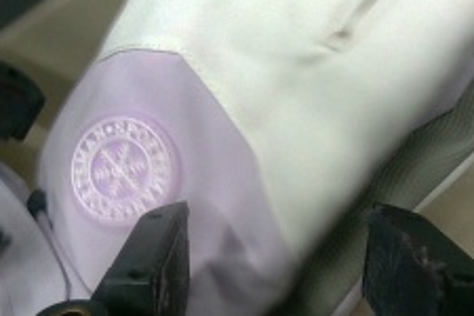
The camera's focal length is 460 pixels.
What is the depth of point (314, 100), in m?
0.112
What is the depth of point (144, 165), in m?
0.113
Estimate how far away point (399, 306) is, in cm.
8.4
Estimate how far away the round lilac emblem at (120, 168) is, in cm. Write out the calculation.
Actual span ≈ 2.5 cm
Endpoints: (76, 195), (165, 143)
Apparent span = √((165 - 76)² + (195 - 143)²) = 103 px
Depth = focal length · actual span / apparent span = 460 · 2.5 / 103 = 11.2 cm
